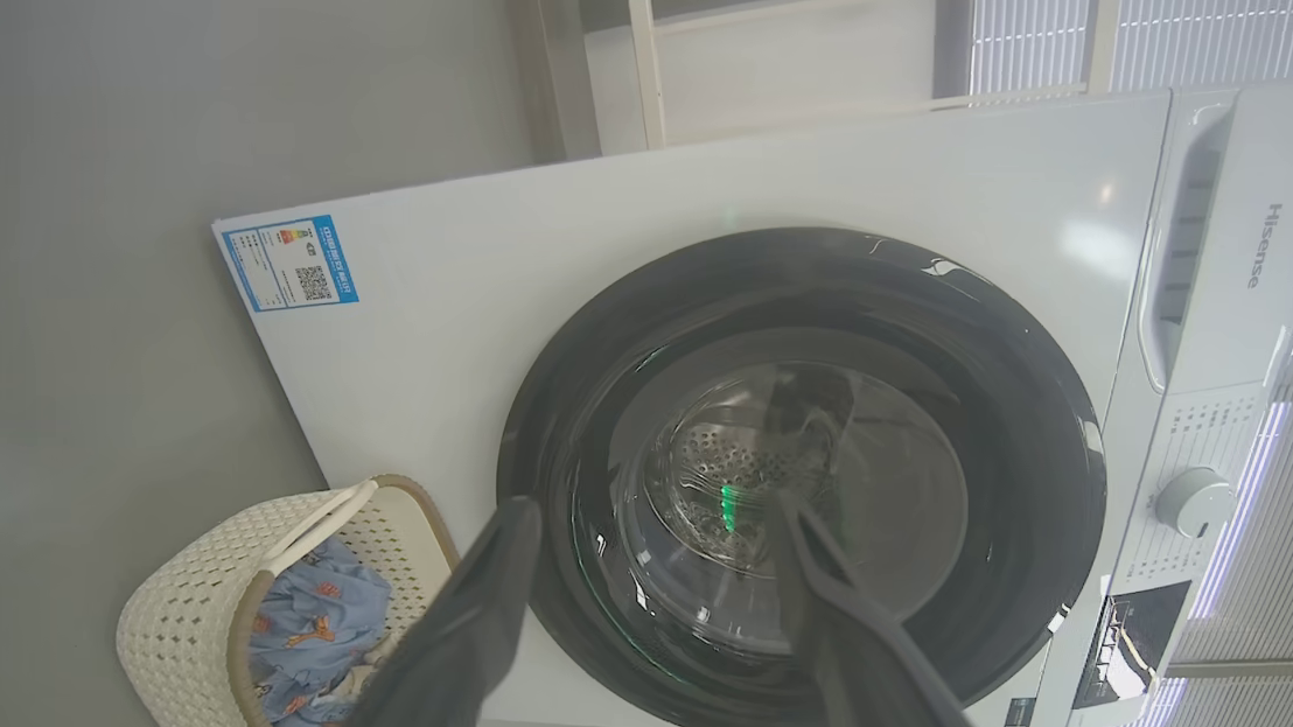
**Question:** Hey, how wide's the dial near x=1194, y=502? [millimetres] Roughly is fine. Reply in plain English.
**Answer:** Around 51 mm across.

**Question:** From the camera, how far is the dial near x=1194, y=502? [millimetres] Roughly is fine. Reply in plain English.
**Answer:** It's 412 mm away.

